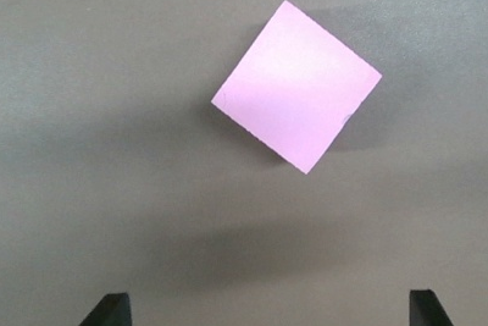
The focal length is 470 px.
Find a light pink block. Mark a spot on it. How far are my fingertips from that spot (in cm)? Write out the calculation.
Where the fingertips would meet: pixel (272, 297), depth ≈ 16.4 cm
Light pink block: pixel (298, 83), depth ≈ 23.0 cm
Forward = object depth − fingertip depth = 23.0 − 16.4 = 6.6 cm
Right of the fingertips ≈ 0.8 cm
Down from the fingertips ≈ -8.0 cm
Distance = √(forward² + right² + down²) = √(6.6² + 0.8² + (-8.0)²) = 10.4 cm
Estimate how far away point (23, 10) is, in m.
0.28
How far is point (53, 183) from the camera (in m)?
0.30
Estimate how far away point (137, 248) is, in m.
0.30
